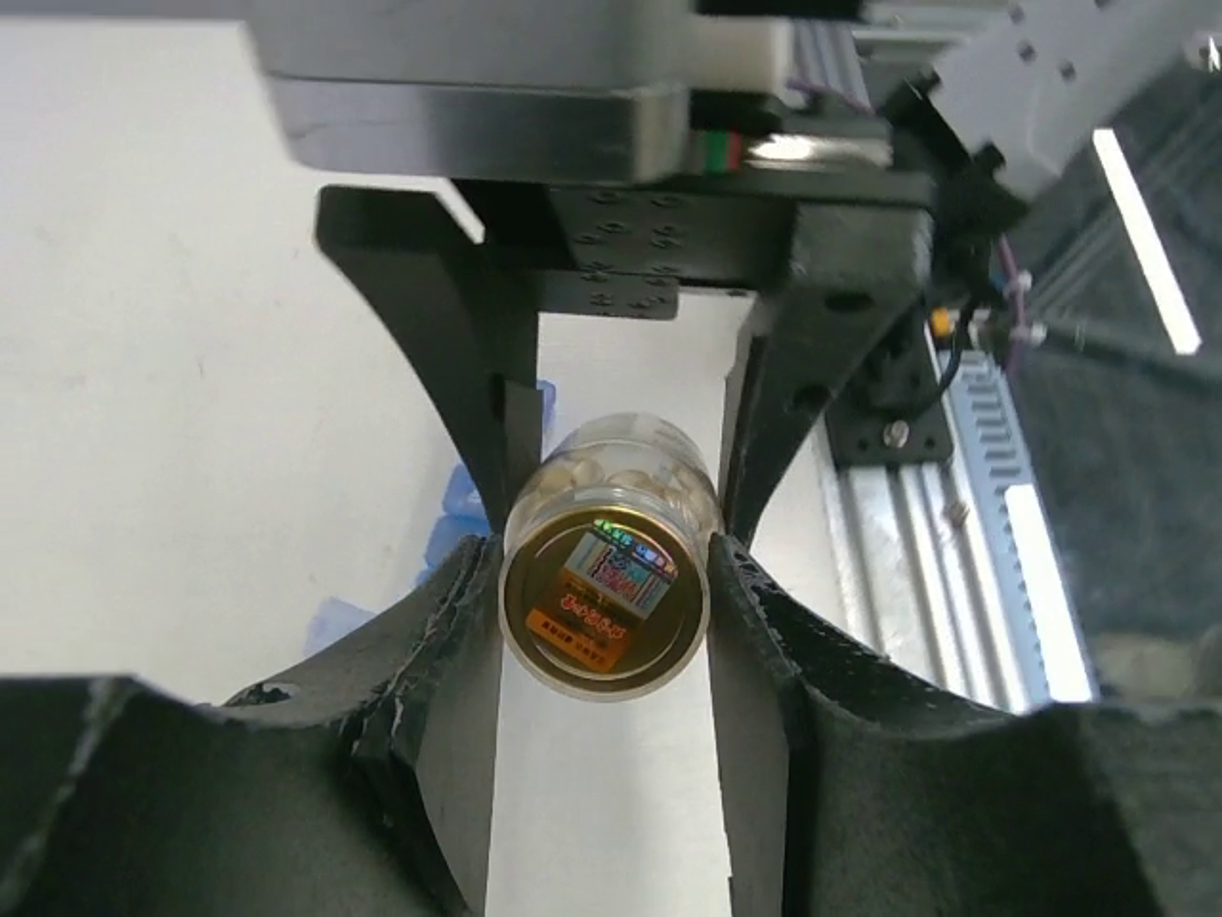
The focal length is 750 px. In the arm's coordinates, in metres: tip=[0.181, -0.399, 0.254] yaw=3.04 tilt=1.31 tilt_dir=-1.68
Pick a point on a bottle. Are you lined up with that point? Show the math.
Bottle: at (617, 516)
Going straight down, the gripper lands at: (612, 556)
Gap right in the image ≈ 0.000 m
Gap up in the image ≈ 0.002 m
Image right, in the arm's axes = (cos(yaw), sin(yaw)) = (cos(3.04), sin(3.04)) = (-0.995, 0.101)
Image up, in the arm's axes = (-sin(yaw), cos(yaw)) = (-0.101, -0.995)
Move = gap right * image right + gap up * image up = 0.000 * (-0.995, 0.101) + 0.002 * (-0.101, -0.995) = (0.000, -0.002) m
New position = tip + move = (0.181, -0.399) + (0.000, -0.002) = (0.181, -0.401) m
Length of the move = sqrt(0.000^2 + (-0.002)^2) = 0.002 m
Lined up (within 0.02 m)? 0.002 < 0.02, so yes
